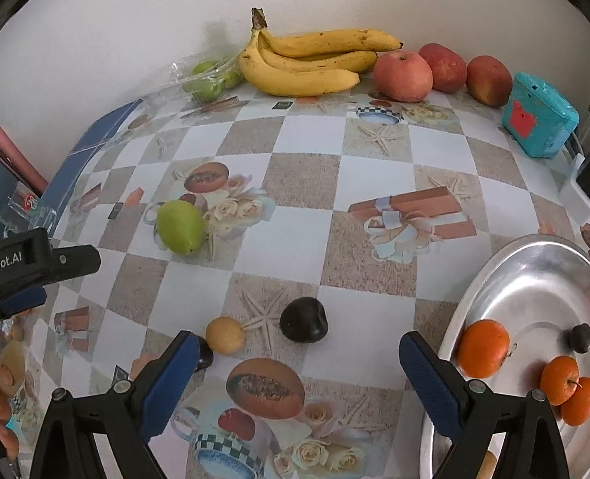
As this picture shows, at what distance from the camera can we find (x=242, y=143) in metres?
0.254

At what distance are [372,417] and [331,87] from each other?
0.322 m

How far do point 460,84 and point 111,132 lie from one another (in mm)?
625

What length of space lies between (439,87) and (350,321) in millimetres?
321

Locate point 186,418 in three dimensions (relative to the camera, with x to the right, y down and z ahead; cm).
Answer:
(-7.8, 12.4, 13.3)

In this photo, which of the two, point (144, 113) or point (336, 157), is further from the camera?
point (144, 113)

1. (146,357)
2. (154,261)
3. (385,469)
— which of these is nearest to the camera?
(385,469)

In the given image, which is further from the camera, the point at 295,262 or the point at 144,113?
the point at 144,113

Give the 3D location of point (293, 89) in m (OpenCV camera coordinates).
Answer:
(-0.002, -0.187, 0.273)

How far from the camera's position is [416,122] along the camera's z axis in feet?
0.754

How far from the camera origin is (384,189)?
0.195 metres

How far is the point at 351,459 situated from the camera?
107 millimetres

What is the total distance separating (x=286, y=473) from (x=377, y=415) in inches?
2.76

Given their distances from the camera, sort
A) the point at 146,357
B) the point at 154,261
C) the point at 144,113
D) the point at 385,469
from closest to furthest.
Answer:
the point at 385,469, the point at 146,357, the point at 154,261, the point at 144,113

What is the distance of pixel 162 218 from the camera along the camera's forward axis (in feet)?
0.600

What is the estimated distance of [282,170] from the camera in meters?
0.224

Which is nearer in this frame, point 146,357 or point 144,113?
point 146,357

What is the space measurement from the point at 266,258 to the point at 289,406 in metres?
0.105

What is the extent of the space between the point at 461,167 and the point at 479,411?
0.702 feet

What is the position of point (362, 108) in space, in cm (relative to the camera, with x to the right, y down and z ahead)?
(7.5, -14.9, 25.1)

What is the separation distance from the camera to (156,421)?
5.8cm

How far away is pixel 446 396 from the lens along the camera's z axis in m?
0.060

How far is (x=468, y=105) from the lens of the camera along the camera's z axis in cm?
24.5
